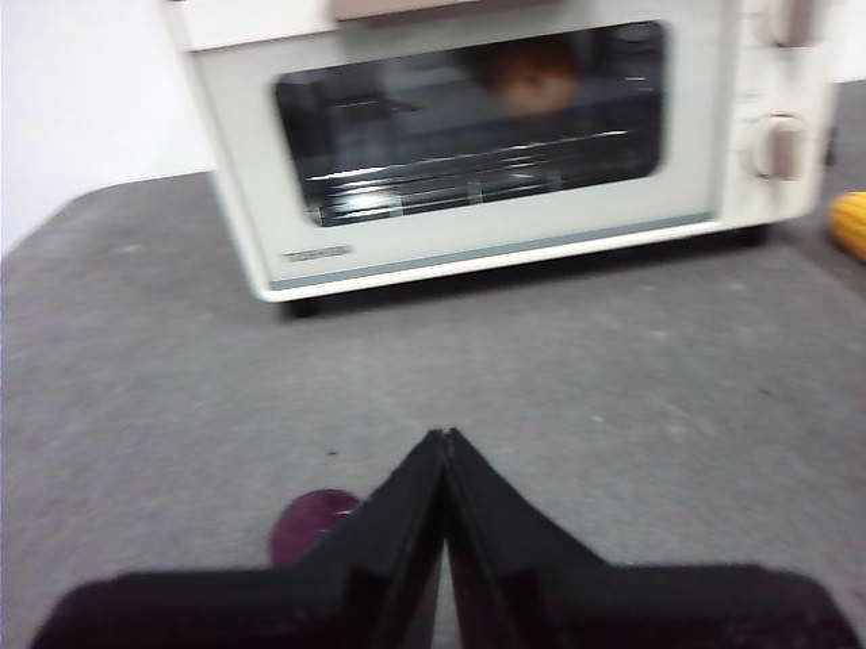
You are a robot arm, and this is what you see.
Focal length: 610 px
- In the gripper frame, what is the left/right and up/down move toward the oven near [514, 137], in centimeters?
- right: 4.1 centimeters; up: 4.8 centimeters
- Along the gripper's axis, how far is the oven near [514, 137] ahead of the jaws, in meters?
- 0.270 meters
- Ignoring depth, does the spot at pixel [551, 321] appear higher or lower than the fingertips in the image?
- higher
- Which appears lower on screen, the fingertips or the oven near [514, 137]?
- the fingertips
